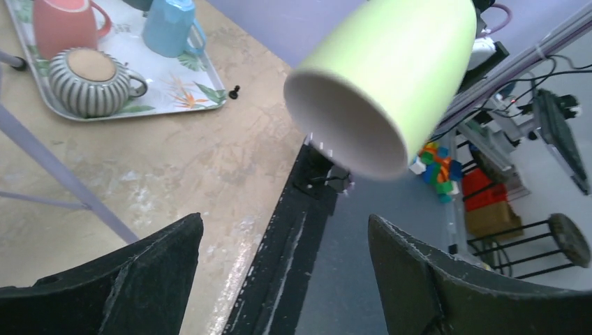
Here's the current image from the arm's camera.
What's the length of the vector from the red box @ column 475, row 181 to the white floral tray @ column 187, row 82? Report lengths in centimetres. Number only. 270.1
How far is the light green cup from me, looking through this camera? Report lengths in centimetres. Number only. 12.5
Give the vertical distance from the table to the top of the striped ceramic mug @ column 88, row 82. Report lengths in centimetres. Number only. 8.4
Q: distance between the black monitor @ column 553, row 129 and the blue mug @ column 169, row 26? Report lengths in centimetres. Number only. 80.3
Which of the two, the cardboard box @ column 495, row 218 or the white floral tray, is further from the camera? cardboard box
